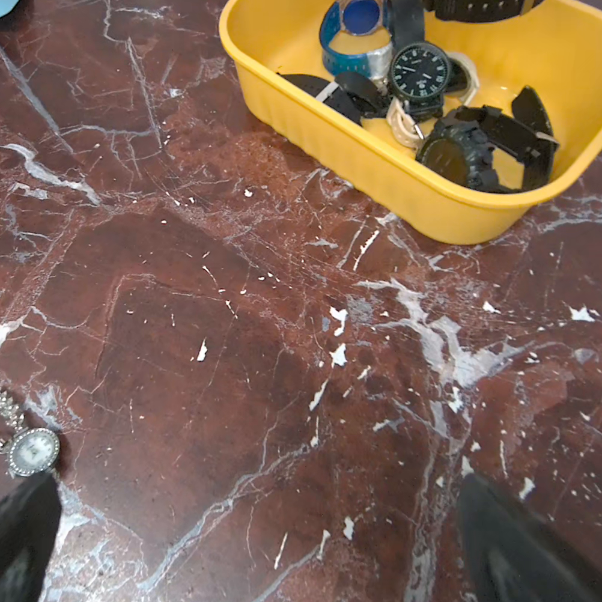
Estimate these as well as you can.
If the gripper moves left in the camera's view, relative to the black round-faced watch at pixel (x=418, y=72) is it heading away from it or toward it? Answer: away from it
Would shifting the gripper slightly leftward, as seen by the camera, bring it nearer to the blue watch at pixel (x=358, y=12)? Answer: no
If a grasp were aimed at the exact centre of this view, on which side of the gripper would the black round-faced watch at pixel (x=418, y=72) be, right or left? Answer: right
